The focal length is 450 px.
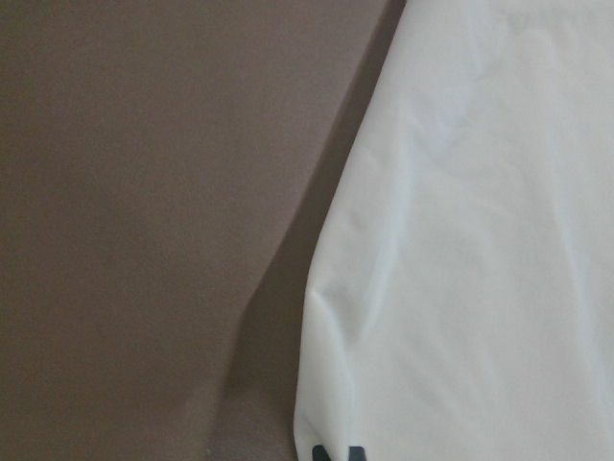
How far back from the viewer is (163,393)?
0.15m

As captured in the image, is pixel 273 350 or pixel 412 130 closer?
pixel 273 350

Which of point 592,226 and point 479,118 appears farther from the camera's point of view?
point 592,226

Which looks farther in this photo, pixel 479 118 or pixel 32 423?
pixel 479 118

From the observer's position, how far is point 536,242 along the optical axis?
21.8 cm

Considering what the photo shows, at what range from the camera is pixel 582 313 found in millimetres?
227

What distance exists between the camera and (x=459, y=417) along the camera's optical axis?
0.19m

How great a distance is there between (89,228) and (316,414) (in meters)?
0.10

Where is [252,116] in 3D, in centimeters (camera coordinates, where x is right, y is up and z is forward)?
(-2.1, 4.4, 16.9)

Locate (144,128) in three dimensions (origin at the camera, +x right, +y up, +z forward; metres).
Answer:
(-0.056, 0.036, 0.154)

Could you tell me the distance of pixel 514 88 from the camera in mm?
221

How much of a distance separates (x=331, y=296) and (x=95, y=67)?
0.377ft

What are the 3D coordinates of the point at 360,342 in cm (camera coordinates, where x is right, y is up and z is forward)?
(2.1, -4.3, 17.6)

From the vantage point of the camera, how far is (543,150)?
0.740ft

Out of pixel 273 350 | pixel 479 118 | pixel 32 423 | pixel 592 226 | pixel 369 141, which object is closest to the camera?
pixel 32 423

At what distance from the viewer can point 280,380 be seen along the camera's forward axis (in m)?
0.17

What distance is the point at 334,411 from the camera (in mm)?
160

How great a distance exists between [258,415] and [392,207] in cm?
9.7

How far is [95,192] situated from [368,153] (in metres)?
0.10

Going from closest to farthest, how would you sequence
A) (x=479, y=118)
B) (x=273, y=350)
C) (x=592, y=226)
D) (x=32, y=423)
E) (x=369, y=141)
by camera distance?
(x=32, y=423)
(x=273, y=350)
(x=369, y=141)
(x=479, y=118)
(x=592, y=226)

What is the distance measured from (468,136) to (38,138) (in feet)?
0.57

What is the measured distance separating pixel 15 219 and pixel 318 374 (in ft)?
0.37

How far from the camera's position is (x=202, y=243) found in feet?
0.52
